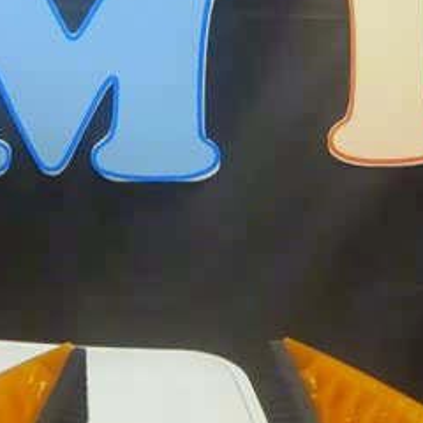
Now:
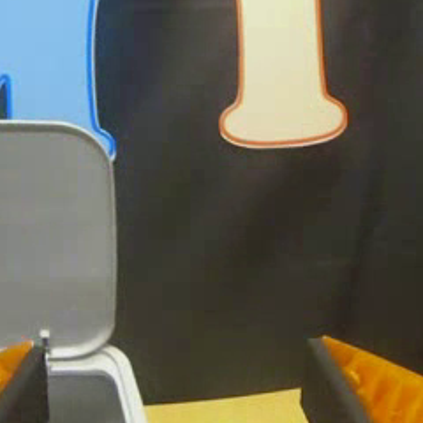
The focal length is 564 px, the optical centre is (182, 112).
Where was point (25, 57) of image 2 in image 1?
[135, 58]
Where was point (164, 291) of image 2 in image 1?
[260, 310]
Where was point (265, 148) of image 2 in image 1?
[371, 166]
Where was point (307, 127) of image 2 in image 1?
[414, 146]
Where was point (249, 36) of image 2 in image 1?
[361, 49]
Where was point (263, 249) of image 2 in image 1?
[361, 268]
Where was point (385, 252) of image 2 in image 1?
out of view
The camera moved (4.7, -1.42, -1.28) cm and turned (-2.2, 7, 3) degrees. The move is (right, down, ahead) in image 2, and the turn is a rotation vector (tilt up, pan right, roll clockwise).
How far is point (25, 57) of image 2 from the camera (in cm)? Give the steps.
In image 1: (135, 58)
Lens distortion: too large to triangulate
Depth ≈ 59.0 cm
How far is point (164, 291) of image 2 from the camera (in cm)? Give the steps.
In image 1: (260, 310)
Lens distortion: too large to triangulate
Depth ≈ 65.3 cm
